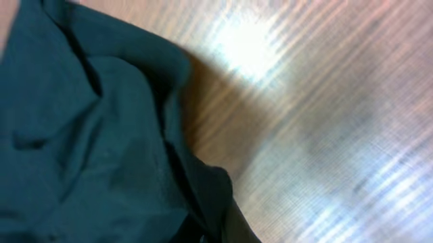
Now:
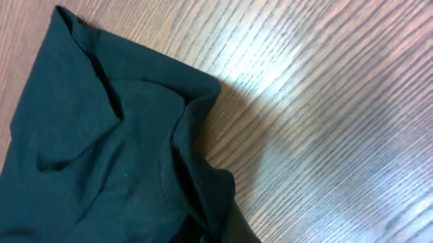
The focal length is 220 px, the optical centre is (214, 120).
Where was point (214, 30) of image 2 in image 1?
[192, 1]
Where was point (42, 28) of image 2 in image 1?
out of view
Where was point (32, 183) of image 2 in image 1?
[11, 163]
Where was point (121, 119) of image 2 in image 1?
[100, 96]
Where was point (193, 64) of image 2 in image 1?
[172, 36]
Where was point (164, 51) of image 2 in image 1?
[142, 23]
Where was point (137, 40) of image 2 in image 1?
[114, 11]
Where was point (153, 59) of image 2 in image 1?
[130, 32]
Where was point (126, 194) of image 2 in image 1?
[108, 170]
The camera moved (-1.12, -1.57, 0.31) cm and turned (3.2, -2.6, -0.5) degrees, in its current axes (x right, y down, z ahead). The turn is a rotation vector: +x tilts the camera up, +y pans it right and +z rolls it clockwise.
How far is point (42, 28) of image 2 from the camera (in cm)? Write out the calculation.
Same point in image 1: out of view, so can't triangulate
Estimated depth ≈ 29.2 cm
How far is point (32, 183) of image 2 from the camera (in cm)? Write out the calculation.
Same point in image 1: (11, 163)
Lens distortion: small
Corrected for the turn = (11, 163) rotated by (-3.2, 2.6, 0.5) degrees = (26, 172)
Parallax in y = 172 - 183 = -11 px
Pixels from centre = 172 - 120 = 52 px
Depth = (focal length · move down - pixels from centre · move ahead) / parallax = (220 · (-1.57) - 52 · 0.31) / (-11) = (-345.4 - 16.12) / (-11) = -361.52 / (-11) = 32.9 cm
